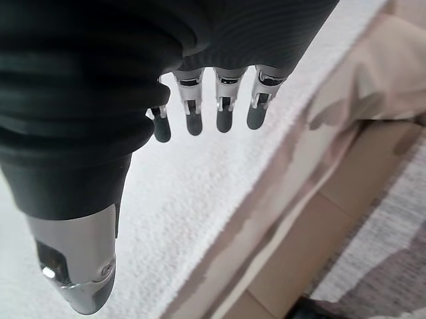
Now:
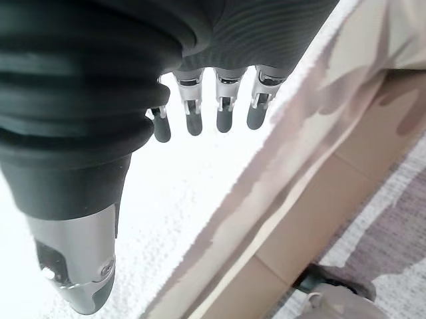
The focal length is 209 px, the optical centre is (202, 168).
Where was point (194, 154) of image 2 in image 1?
[190, 194]
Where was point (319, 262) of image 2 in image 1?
[310, 296]
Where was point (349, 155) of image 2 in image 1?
[332, 194]
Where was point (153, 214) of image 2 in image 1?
[150, 251]
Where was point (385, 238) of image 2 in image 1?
[371, 273]
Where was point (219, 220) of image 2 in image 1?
[212, 257]
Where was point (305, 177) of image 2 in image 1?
[293, 213]
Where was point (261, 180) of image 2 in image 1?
[251, 218]
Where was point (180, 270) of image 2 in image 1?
[174, 307]
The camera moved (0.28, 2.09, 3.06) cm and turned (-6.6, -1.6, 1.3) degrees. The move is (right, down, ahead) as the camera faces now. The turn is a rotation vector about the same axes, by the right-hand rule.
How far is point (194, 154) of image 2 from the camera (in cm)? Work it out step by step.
Match in image 1: (190, 194)
Lens distortion: small
Corrected for the turn = (190, 194) rotated by (6.6, 1.6, -1.3) degrees = (196, 170)
Disparity in y = 170 - 154 = 16 px
Pixels from centre = 170 - 168 = 2 px
Depth = (focal length · move down - pixels from centre · move ahead) / disparity = (209 · 2.09 - 2 · 3.06) / 16 = (436.81 - 6.12) / 16 = 430.69 / 16 = 26.9 cm
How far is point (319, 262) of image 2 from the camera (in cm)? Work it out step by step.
Match in image 1: (310, 296)
Lens distortion: small
Corrected for the turn = (310, 296) rotated by (6.6, 1.6, -1.3) degrees = (313, 264)
Disparity in x = 313 - 319 = -6 px, too small to triangulate
Estimated depth ≈ 51.6 cm
